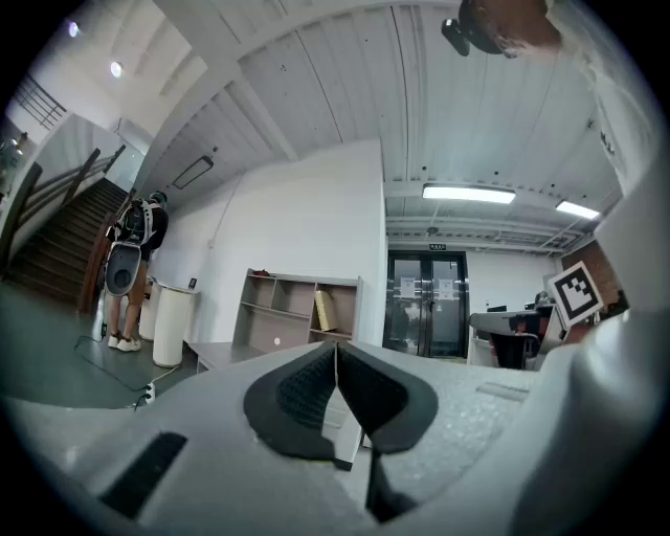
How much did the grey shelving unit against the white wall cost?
I can't tell what the shelving unit cost just from this photo.

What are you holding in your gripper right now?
I don't appear to be holding anything; my two dark fingers are together at the tips with nothing visible between them.

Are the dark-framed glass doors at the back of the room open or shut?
The dark-framed glass doors look shut.

Work out how far the spot at pixel [409, 316] is from the tan book at pixel [327, 309]. No need to be exact.
roughly 3.0 meters

In terms of depth, which comes first from the camera: the tan book at pixel [327, 309] or the spot at pixel [275, 151]?
the tan book at pixel [327, 309]

